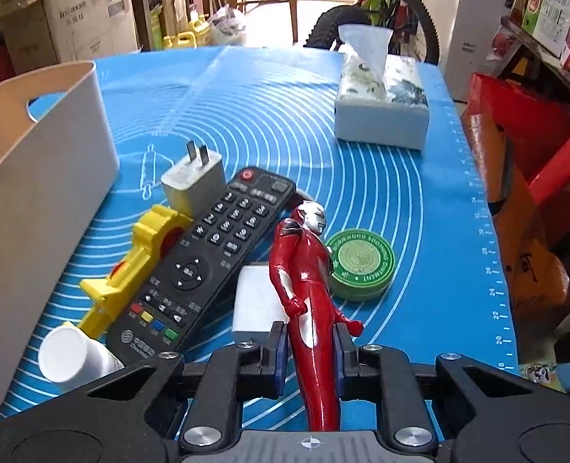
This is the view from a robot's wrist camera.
Ranking the spot at (89, 239) and the spot at (166, 274) by depth, the farther comes out as the spot at (89, 239).
The photo places the spot at (107, 11) at a depth of 889 millimeters.
The camera is separated from the spot at (476, 46) by 1086 millimeters.
The spot at (52, 301) lies at roughly 232 millimeters from the camera.
When the spot at (351, 411) and the spot at (233, 4) are compared by camera distance, the farther is the spot at (233, 4).
Straight-line distance, the spot at (233, 4) to the spot at (351, 411): 2012 millimeters.
